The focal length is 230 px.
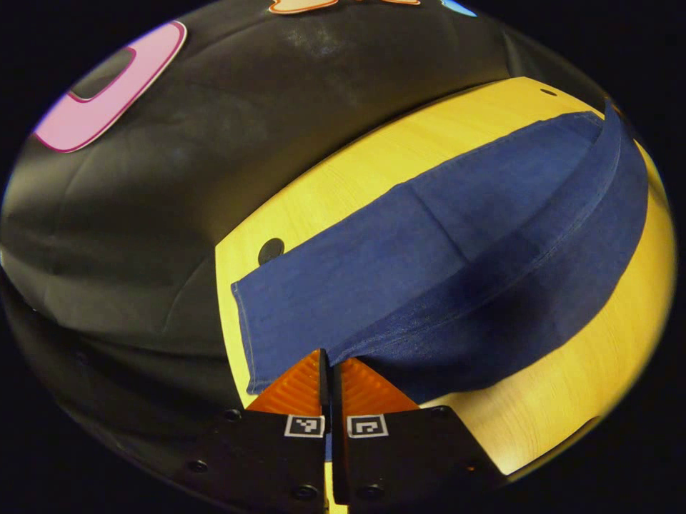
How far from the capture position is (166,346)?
502 millimetres

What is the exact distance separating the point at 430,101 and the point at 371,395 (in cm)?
59.9

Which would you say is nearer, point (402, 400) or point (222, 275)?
point (402, 400)

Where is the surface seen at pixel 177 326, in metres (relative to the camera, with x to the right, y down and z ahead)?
(-0.529, 0.253, 0.562)

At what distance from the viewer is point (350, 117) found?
0.364 m

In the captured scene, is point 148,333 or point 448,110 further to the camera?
point 148,333

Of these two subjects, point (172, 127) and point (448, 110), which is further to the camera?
point (448, 110)

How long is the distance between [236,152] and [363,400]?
42.1 cm

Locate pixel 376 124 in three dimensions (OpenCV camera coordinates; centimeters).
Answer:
(7.4, -31.6, 40.3)

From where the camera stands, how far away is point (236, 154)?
33.3 centimetres

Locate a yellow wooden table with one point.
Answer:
[591,371]

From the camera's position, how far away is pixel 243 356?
0.312 meters

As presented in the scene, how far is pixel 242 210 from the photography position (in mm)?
449

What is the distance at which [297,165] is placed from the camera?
0.419 metres

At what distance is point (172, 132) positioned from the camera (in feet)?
0.755

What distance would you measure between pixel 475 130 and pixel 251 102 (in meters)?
0.386

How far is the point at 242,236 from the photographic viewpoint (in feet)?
1.482

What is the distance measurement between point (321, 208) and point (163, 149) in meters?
0.306
